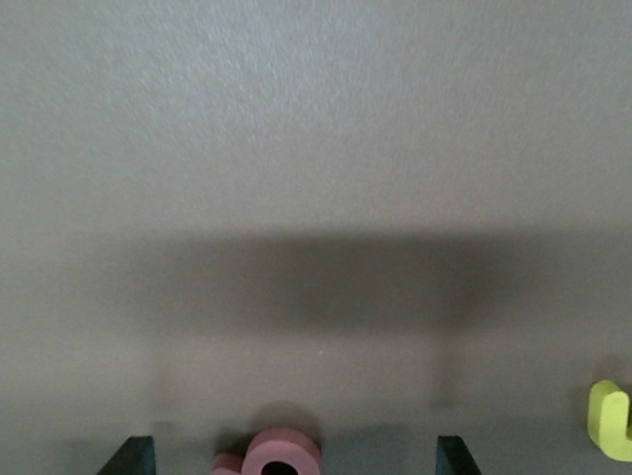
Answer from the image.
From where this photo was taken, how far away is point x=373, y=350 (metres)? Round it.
0.15 metres
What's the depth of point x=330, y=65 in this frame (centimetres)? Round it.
14 centimetres
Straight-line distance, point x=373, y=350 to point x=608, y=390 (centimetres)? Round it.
7 centimetres
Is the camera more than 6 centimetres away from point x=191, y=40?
yes
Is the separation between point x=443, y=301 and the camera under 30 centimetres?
yes
